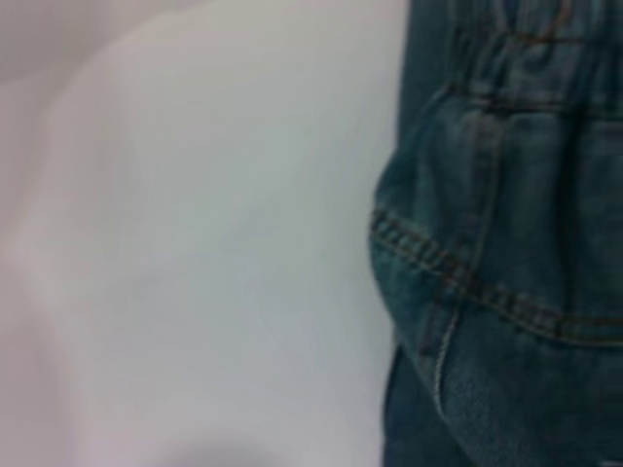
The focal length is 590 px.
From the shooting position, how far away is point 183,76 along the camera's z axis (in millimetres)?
333

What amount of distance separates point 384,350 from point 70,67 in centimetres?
25.5

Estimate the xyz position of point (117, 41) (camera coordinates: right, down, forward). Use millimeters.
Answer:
(-120, -116, 356)

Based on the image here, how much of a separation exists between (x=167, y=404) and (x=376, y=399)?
90 millimetres

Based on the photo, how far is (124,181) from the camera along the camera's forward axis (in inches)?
12.25

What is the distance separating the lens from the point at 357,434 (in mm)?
232

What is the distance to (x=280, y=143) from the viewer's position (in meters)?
0.301

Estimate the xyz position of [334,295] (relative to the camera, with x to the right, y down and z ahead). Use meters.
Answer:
(0.007, 0.027, 0.259)

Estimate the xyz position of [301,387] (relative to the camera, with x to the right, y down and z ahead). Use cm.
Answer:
(-0.7, 6.3, 24.5)

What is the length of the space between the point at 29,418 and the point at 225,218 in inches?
4.93

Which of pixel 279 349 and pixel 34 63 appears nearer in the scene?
pixel 279 349

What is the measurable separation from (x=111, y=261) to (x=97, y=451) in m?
0.088

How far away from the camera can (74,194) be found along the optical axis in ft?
1.033

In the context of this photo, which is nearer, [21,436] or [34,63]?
[21,436]

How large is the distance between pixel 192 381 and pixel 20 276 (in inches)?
4.45

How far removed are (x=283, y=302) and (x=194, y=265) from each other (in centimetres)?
5.0

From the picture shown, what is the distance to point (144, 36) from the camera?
0.352m

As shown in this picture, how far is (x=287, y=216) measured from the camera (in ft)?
0.925

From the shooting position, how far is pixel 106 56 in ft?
1.156

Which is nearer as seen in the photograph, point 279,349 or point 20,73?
point 279,349

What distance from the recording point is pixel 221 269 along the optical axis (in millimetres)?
276
